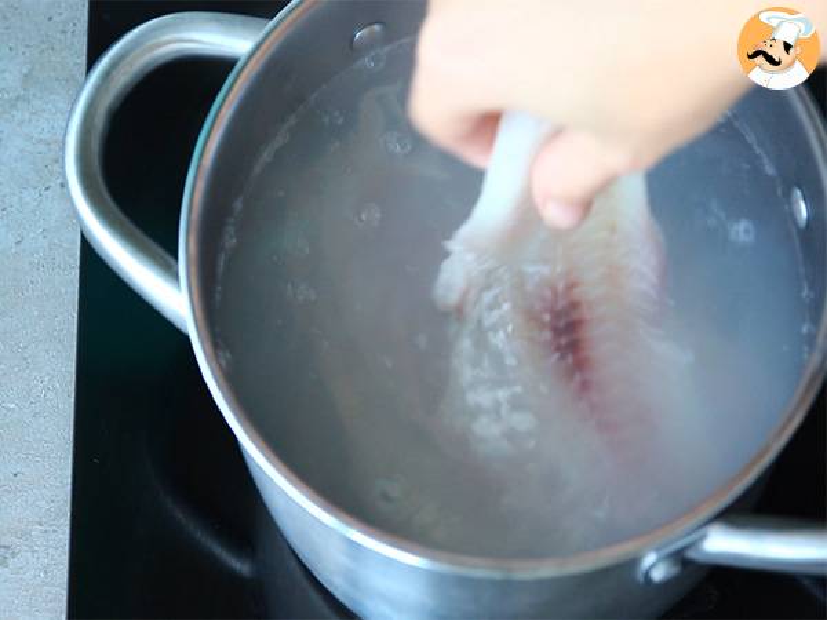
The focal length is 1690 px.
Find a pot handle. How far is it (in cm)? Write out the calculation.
Position in the image: (95, 128)
Opposite edges: (112, 266), (167, 15)
Span in the image = √((167 − 112)² + (266 − 15)²) = 257 px
Real span ≈ 8.8 cm
Distance from the camera = focal length × real span ÷ span in the image = 1690 × 8.8 ÷ 257 = 57.9 cm
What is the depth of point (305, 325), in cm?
63.8
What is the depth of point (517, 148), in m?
0.614
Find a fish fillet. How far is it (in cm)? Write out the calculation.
Position in the image: (564, 345)
Opposite edges: (506, 116), (611, 510)
Span in the image = √((611 − 506)² + (510 − 116)²) = 408 px
Real span ≈ 15.1 cm
Distance from the camera = focal length × real span ÷ span in the image = 1690 × 15.1 ÷ 408 = 62.5 cm
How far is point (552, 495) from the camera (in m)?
0.600
